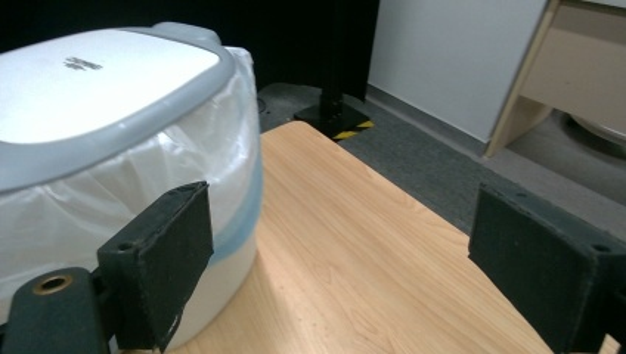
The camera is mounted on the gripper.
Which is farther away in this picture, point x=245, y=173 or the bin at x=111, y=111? point x=245, y=173
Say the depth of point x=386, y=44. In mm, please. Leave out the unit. 1651
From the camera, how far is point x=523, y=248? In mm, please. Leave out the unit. 76
